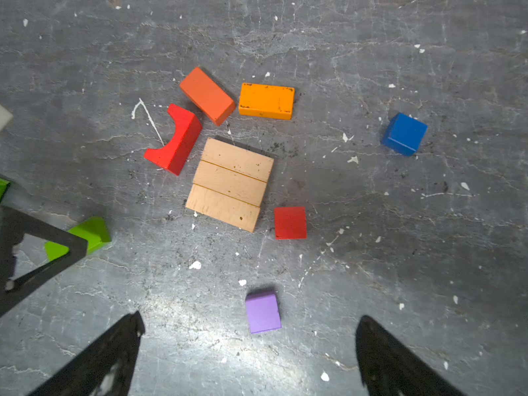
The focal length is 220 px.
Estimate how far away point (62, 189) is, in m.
0.259
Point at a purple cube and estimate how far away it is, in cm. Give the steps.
Pixel: (262, 312)
Edges: (247, 315), (278, 309)
Size in pixels = √((278 - 247)² + (315 - 309)²) = 32 px
Actual size ≈ 3.0 cm
Distance from the camera = focal length × actual size / size in pixels = 220 × 3.0 / 32 = 20.6 cm
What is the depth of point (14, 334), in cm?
24.1
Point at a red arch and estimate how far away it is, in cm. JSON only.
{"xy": [178, 140], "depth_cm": 22.4}
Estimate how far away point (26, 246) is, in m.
0.254
